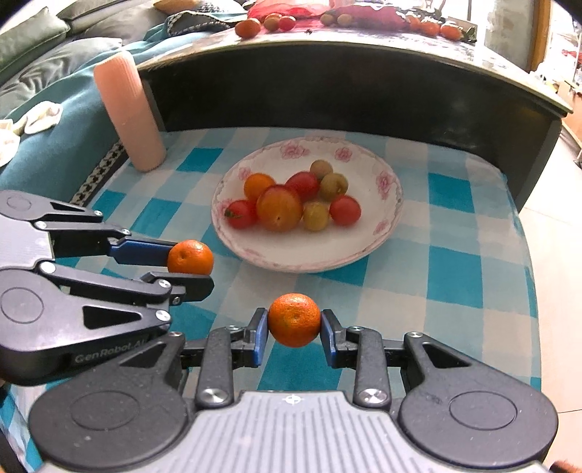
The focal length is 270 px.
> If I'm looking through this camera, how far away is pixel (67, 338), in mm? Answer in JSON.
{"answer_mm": 61}
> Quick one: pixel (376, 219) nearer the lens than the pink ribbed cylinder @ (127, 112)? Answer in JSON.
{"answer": true}
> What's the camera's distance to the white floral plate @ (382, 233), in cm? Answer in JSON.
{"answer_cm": 21.5}
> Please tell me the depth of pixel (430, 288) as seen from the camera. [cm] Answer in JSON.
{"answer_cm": 21.1}
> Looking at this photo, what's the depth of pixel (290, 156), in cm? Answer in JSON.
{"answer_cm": 30.6}
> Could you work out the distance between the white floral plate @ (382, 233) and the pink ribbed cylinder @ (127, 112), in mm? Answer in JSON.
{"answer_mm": 347}
